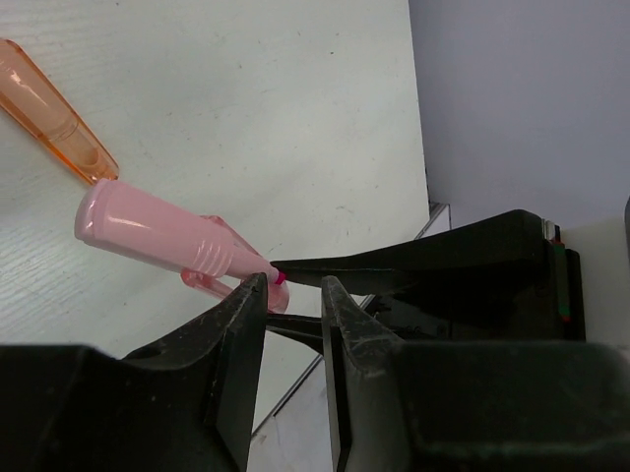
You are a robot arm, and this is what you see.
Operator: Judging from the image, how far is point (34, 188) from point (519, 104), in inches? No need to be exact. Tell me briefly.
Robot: Going straight from point (34, 188) to point (519, 104) covers 23in.
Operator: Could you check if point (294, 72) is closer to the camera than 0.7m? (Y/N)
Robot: Y
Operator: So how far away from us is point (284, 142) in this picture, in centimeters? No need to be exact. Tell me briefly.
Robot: Looking through the camera, point (284, 142) is about 36cm away.
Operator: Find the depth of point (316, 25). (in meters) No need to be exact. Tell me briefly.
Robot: Looking through the camera, point (316, 25) is about 0.37m away.
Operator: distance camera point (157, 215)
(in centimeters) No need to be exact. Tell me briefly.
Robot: Point (157, 215) lies at roughly 12cm from the camera.
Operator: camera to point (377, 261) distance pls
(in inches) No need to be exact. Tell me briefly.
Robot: In camera coordinates, point (377, 261) has a depth of 7in.
